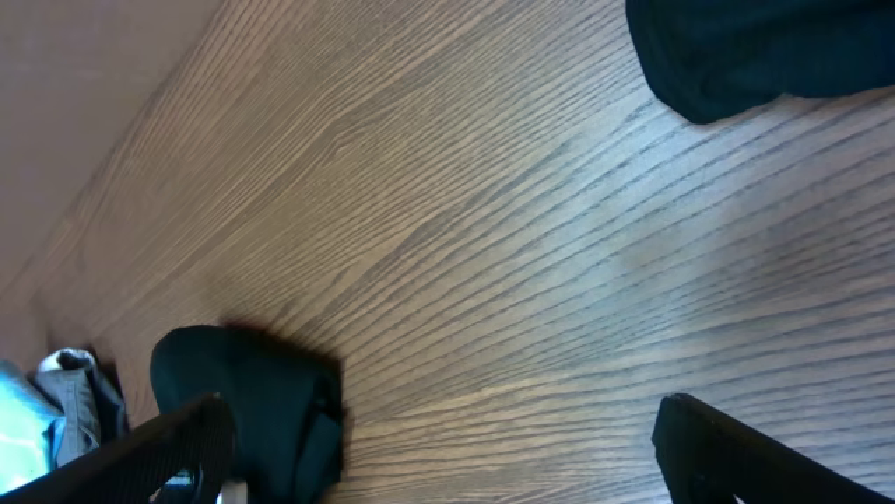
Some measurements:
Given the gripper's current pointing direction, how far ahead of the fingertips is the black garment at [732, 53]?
13.5 centimetres
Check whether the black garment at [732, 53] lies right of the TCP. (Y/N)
Y
